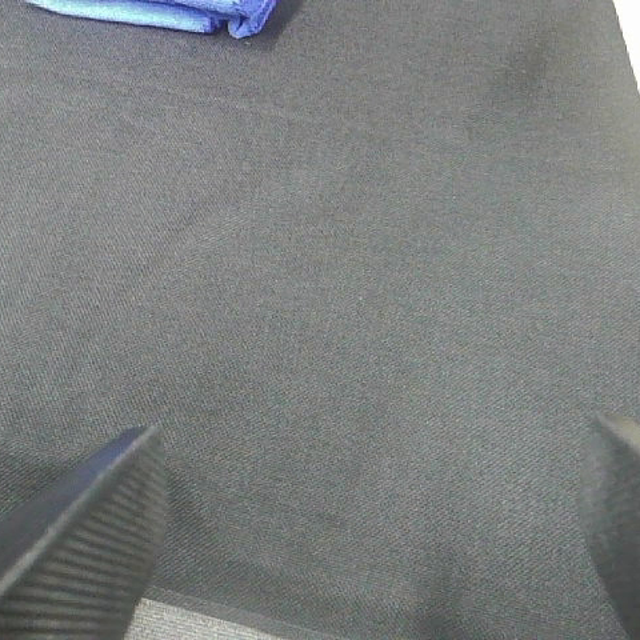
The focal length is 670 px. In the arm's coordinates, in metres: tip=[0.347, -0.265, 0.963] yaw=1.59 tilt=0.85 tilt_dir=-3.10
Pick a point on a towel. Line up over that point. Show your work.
Towel: pixel (190, 20)
Going straight down, the gripper lands at: (370, 577)
Gap right in the image ≈ -0.116 m
Gap up in the image ≈ 0.344 m
Image right, in the arm's axes = (cos(yaw), sin(yaw)) = (cos(1.59), sin(1.59)) = (-0.019, 1.000)
Image up, in the arm's axes = (-sin(yaw), cos(yaw)) = (-1.000, -0.019)
Move = gap right · image right + gap up · image up = -0.116 · (-0.019, 1.000) + 0.344 · (-1.000, -0.019) = (-0.342, -0.123) m
Target = tip + move = (0.347, -0.265) + (-0.342, -0.123) = (0.005, -0.388) m
Distance to move = √((-0.342)² + (-0.123)²) = 0.363 m
Lined up before moving (within 0.02 m)? 0.363 ≥ 0.02, so no
